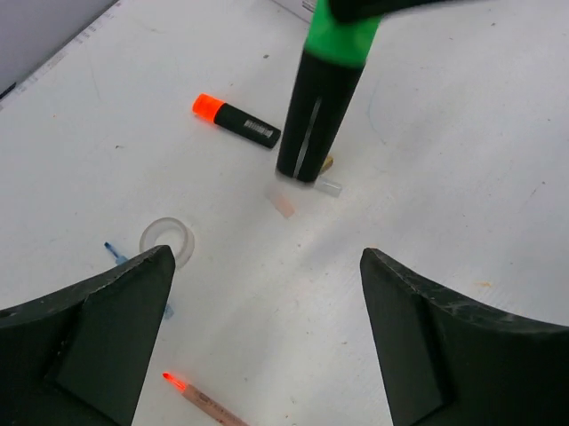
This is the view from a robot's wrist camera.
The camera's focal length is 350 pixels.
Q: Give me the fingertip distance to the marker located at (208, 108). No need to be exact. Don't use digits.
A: twenty-nine centimetres
